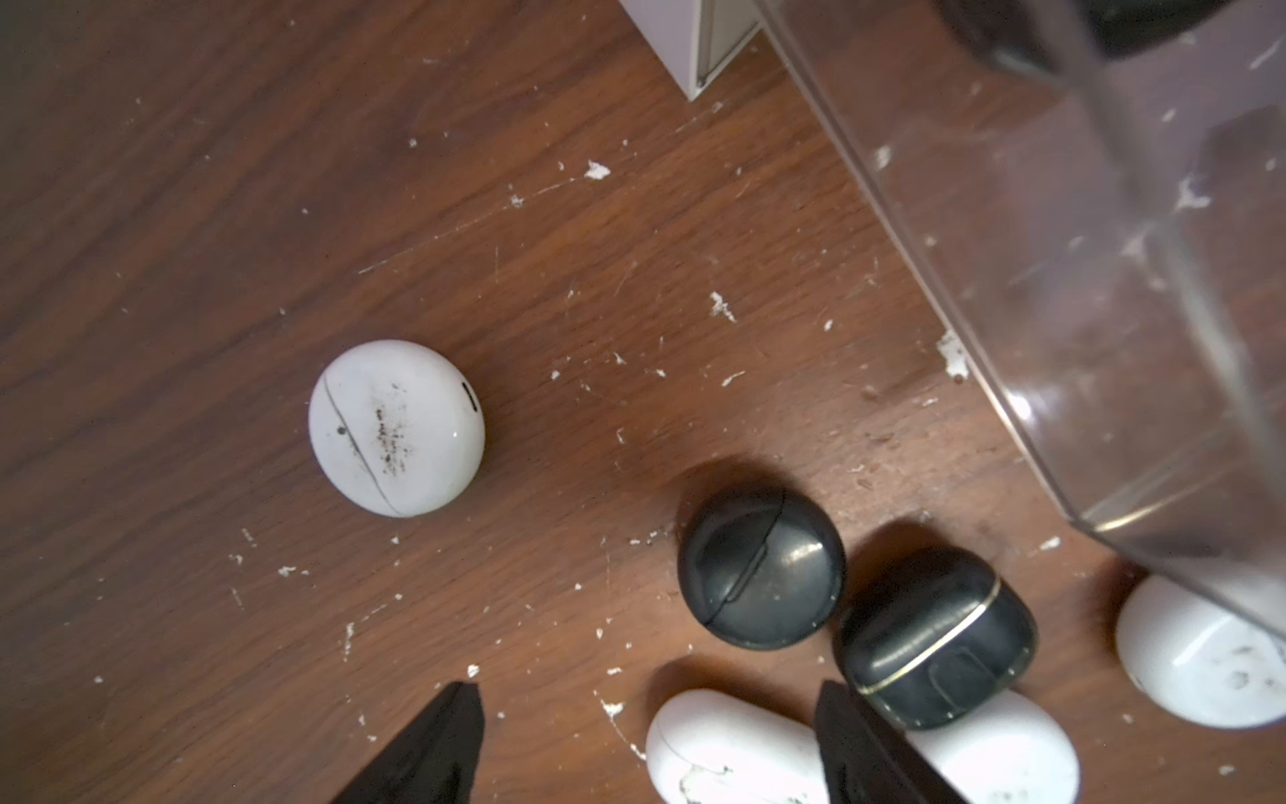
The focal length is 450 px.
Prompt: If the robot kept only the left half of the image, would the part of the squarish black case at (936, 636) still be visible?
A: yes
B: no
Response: B: no

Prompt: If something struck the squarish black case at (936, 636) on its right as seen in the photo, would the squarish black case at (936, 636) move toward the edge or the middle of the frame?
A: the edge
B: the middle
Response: B: the middle

